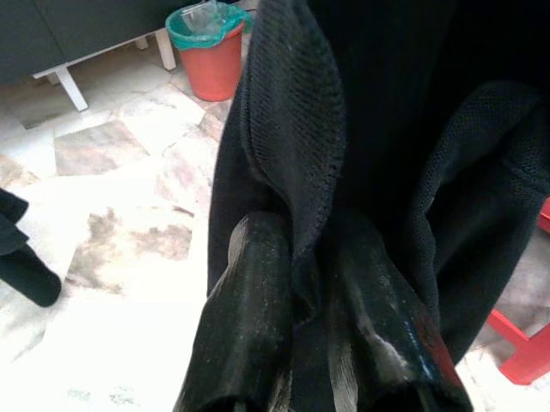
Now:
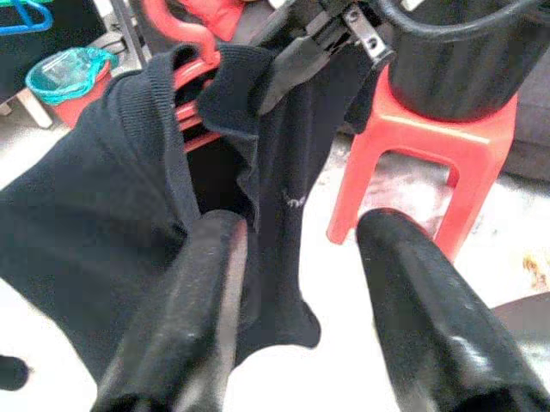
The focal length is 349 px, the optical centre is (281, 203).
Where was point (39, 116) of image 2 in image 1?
[167, 57]
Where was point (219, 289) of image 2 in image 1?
on the gripper
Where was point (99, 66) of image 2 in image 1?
[233, 23]
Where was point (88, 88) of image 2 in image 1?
[216, 42]
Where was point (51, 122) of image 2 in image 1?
[174, 66]
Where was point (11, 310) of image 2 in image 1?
[80, 223]
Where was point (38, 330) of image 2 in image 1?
[93, 250]
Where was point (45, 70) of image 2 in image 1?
[184, 14]
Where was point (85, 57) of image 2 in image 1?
[224, 14]
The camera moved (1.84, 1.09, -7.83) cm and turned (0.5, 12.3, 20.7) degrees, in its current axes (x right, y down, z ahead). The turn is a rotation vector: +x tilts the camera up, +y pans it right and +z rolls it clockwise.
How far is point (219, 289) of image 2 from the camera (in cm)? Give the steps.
Match in image 1: it moves with the camera, so can't triangulate
Estimated depth ≈ 6.4 cm
